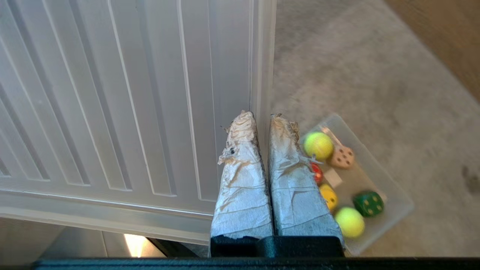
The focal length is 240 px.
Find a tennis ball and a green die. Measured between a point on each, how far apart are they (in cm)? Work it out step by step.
Tennis ball: pixel (349, 218), depth: about 54.7 cm
Green die: pixel (367, 200), depth: about 56.2 cm
Gap in the image plane: about 6.3 cm
Depth gap = 56.2 - 54.7 = 1.5 cm
Distance = sqrt(gap in the image plane^2 + depth gap^2) = sqrt(6.3^2 + 1.5^2) = 6.5 cm
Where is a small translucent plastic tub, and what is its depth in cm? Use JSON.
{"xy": [365, 177], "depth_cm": 61.4}
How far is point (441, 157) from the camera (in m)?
0.620
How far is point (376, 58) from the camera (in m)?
0.660
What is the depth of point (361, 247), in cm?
58.9
